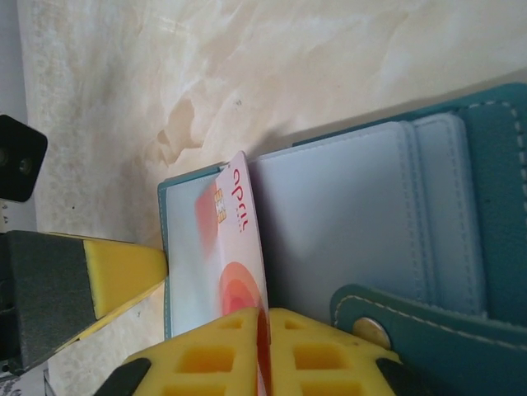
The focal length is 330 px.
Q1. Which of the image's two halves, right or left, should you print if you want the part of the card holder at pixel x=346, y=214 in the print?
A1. right

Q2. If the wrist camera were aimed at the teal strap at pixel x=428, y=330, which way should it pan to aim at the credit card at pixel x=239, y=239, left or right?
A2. left

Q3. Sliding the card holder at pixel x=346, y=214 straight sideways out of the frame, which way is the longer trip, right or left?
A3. left

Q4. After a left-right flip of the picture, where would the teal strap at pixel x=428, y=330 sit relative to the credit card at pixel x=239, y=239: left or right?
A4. left

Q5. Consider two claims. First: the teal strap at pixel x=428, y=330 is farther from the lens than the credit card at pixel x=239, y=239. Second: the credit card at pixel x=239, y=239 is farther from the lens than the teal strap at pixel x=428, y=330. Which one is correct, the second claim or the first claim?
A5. the second claim

